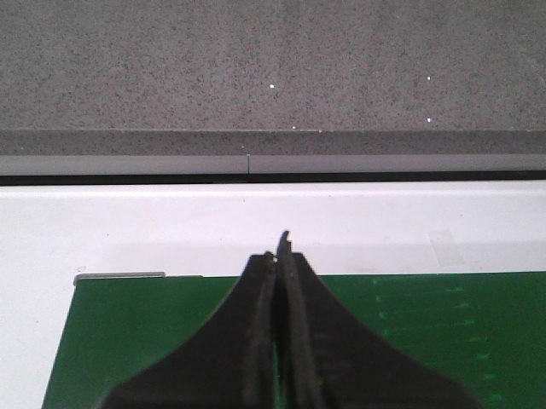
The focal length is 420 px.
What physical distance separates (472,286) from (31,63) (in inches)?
21.82

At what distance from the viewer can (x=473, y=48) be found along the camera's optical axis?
1.942 feet

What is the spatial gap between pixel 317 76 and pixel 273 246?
22.3cm

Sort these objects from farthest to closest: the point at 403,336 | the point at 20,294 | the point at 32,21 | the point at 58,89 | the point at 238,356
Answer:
the point at 32,21
the point at 58,89
the point at 20,294
the point at 403,336
the point at 238,356

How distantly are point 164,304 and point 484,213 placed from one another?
394mm

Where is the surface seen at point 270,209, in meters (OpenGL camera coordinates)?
(-0.005, -0.029, -0.511)

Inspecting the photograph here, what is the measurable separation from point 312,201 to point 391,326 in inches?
7.98

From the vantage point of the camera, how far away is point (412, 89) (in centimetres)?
52.3

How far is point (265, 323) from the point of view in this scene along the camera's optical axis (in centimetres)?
8.2

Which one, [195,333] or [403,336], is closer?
[195,333]

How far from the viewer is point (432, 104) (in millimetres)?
504

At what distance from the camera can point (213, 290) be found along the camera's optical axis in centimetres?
36.8

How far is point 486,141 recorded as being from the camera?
490mm

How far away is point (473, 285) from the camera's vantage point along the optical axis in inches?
14.90

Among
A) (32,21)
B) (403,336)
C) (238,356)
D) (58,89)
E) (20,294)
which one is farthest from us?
(32,21)

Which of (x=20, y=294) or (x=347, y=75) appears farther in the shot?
(x=347, y=75)

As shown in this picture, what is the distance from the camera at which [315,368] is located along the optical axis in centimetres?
6.3

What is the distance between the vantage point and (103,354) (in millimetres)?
331

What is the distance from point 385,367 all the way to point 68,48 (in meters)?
0.596

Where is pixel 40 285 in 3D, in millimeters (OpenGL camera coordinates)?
(-240, -103, -434)

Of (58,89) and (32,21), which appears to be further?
(32,21)

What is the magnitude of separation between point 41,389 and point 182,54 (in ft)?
1.330

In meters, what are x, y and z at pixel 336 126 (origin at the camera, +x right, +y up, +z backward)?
(0.071, 0.067, -0.473)
